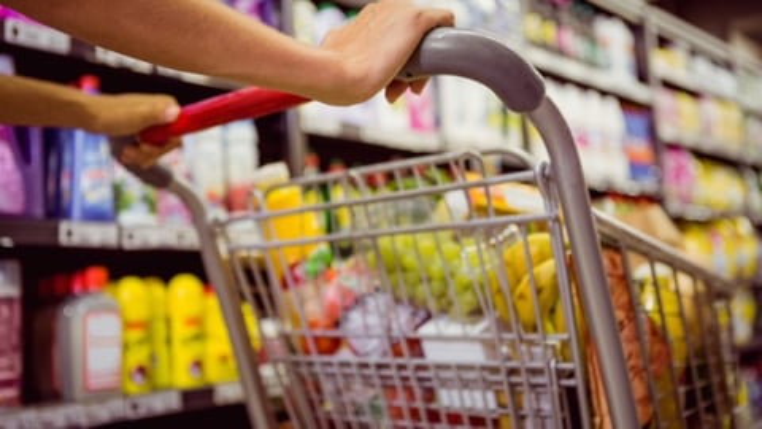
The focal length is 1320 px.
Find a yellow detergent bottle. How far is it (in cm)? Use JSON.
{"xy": [135, 334], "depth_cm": 264.9}
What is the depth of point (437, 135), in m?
3.407
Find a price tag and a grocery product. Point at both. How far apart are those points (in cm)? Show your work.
Price tag: pixel (88, 234), depth ≈ 254.7 cm
Grocery product: pixel (88, 339), depth ≈ 254.2 cm
Offset in the image plane ≈ 20.1 cm
Depth offset = 254.7 - 254.2 = 0.5 cm
Straight-line distance = √(offset in the image plane² + depth offset²) = √(20.1² + 0.5²) = 20.1 cm
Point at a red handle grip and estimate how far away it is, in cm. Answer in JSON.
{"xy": [223, 112], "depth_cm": 185.8}
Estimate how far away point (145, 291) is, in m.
2.689
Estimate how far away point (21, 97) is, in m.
1.907
